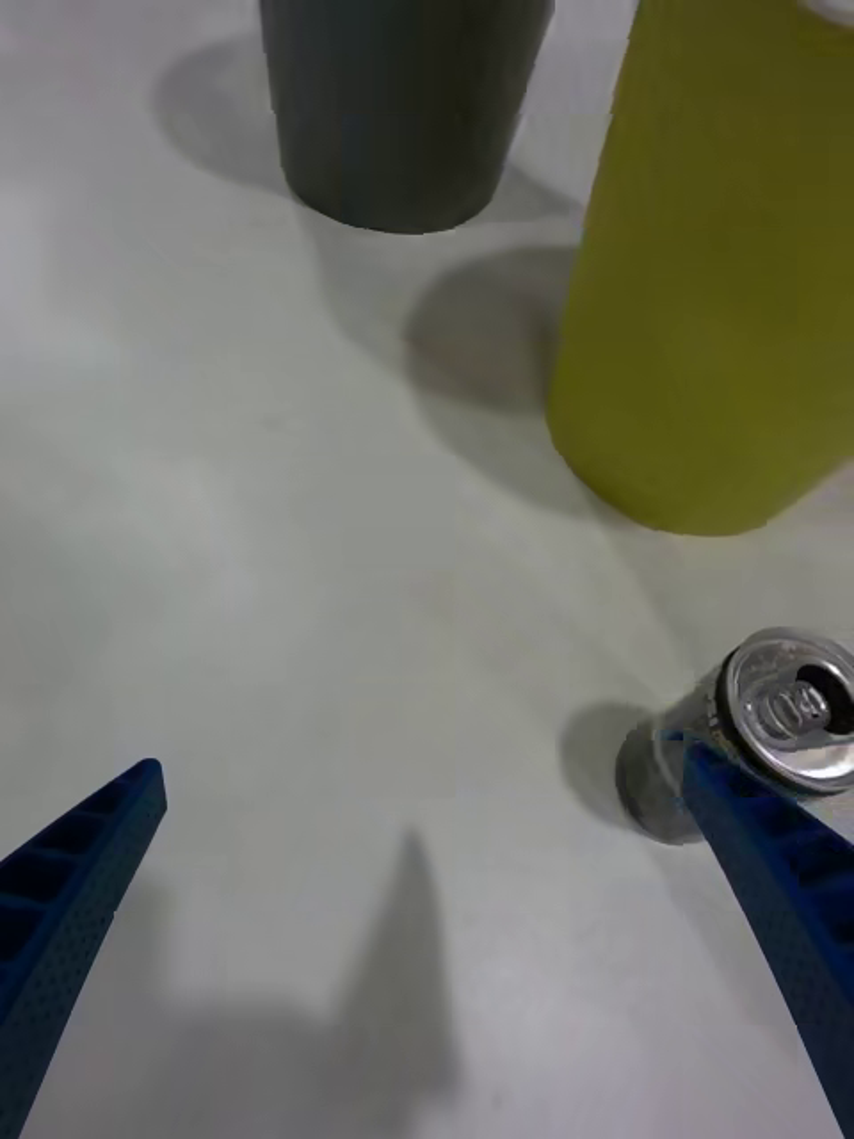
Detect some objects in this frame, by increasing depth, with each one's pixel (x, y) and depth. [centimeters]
silver soda can: [780, 707], 21.3 cm
yellow cylindrical container: [703, 381], 28.2 cm
dark gray cup: [392, 114], 39.4 cm

